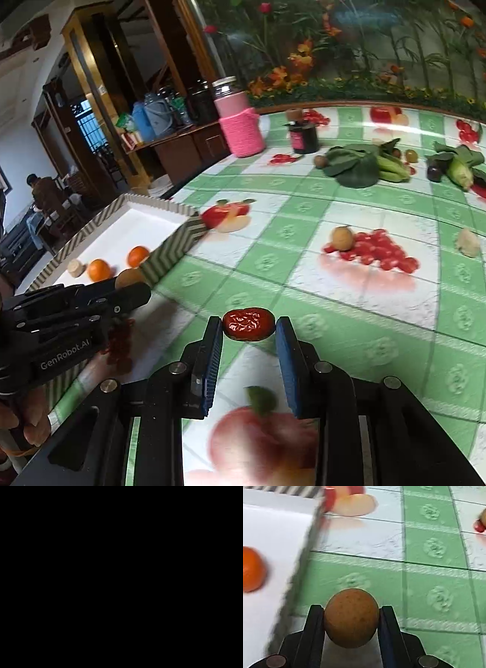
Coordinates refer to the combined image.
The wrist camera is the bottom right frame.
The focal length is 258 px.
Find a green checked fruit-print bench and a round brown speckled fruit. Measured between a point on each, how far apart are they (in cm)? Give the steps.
Green checked fruit-print bench: at (436, 514), depth ≈ 24.8 cm
Round brown speckled fruit: at (351, 618), depth ≈ 10.7 cm
Difference across the image ≈ 11.0 cm
Depth difference = 24.8 - 10.7 = 14.1 cm
Total distance = √(difference across the image² + depth difference²) = √(11.0² + 14.1²) = 17.9 cm
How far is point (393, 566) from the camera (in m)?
0.205
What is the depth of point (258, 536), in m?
0.214
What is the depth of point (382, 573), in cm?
20.0
